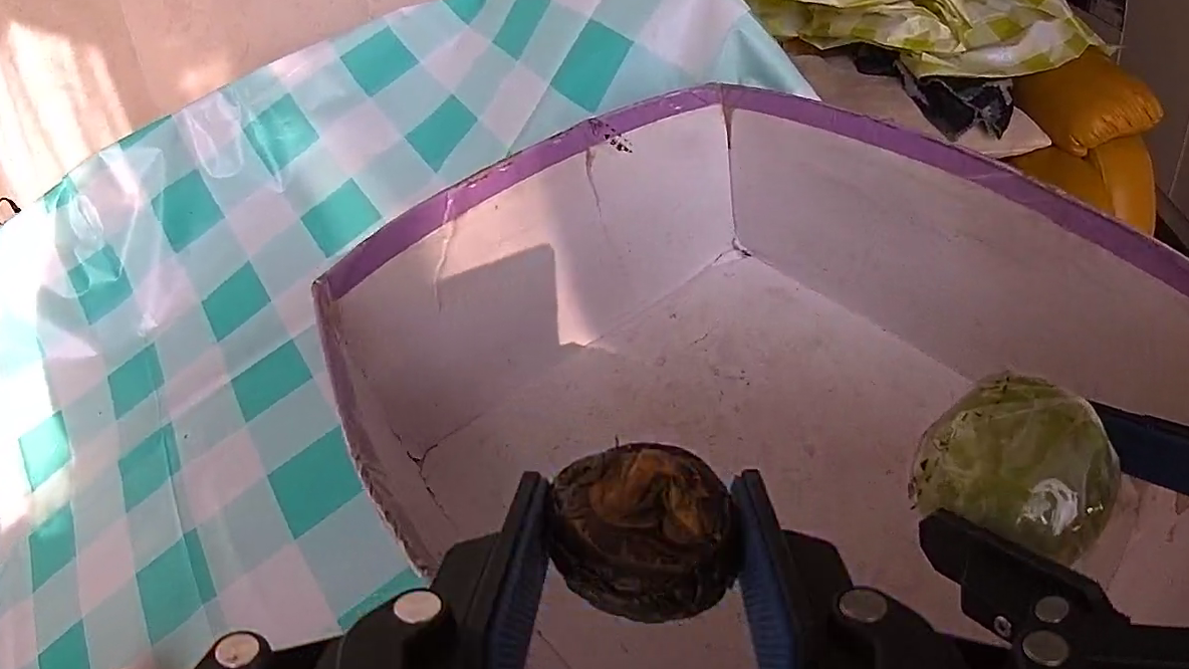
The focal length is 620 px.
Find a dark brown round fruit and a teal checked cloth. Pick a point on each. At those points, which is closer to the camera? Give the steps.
Dark brown round fruit: pixel (645, 541), depth ~ 10.3 cm
Teal checked cloth: pixel (146, 300), depth ~ 40.9 cm
Compare the depths: 10.3 < 40.9
Closer: dark brown round fruit
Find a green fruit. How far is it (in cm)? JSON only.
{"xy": [1014, 466], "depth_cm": 12.8}
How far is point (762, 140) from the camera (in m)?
0.33
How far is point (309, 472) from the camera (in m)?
0.30
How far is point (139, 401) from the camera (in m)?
0.36
